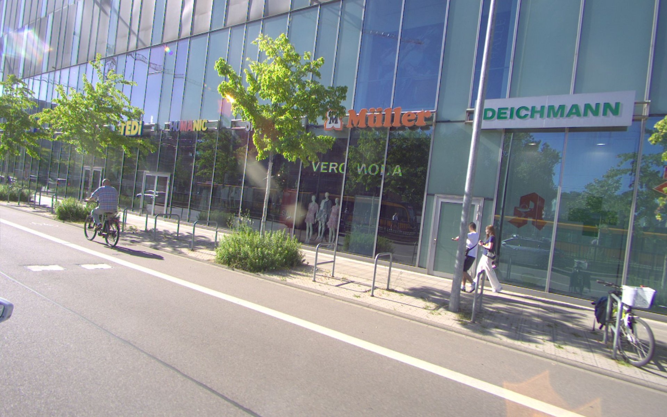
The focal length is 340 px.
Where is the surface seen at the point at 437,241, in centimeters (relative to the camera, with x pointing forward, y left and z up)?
(1048, -314, -69)

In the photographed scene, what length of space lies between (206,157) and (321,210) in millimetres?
11086

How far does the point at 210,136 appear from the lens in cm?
1917

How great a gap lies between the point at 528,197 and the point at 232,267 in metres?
8.00

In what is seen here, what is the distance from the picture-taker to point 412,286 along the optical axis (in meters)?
8.58

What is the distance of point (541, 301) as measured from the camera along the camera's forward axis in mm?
8667

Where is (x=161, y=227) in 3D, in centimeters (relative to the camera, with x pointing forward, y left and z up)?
(1506, 764, -41)

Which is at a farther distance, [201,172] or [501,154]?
[201,172]

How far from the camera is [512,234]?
9.47 m

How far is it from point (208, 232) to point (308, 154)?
8.40m

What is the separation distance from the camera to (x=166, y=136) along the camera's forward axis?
1806 cm

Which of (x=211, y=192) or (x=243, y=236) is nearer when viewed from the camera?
(x=243, y=236)

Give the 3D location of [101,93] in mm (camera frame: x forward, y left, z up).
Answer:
(14107, 9620, 4906)

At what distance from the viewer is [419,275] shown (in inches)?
403

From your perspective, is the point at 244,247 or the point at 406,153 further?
the point at 406,153

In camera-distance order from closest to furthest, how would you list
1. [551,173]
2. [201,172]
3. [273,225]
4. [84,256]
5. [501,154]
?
1. [84,256]
2. [551,173]
3. [501,154]
4. [201,172]
5. [273,225]

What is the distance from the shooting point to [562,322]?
22.4ft

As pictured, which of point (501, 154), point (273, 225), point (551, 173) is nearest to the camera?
point (551, 173)

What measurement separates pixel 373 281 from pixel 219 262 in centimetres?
403

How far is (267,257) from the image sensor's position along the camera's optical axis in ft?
28.1

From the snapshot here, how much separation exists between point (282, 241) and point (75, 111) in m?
10.5

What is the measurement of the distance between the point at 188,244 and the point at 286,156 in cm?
496

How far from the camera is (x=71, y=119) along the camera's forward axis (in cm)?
1395
